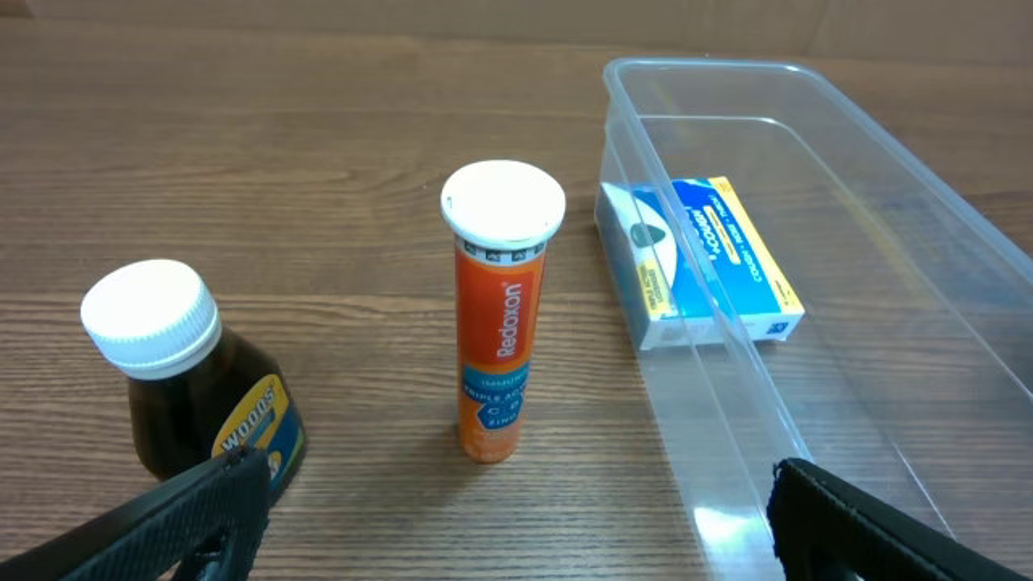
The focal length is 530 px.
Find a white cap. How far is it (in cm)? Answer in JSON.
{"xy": [149, 313], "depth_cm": 13.8}
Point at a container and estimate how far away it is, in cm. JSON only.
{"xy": [888, 396], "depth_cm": 27.0}
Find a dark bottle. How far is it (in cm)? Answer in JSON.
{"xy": [210, 396], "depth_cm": 15.9}
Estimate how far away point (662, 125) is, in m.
0.324
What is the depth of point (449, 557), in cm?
20.5
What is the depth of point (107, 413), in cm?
23.6
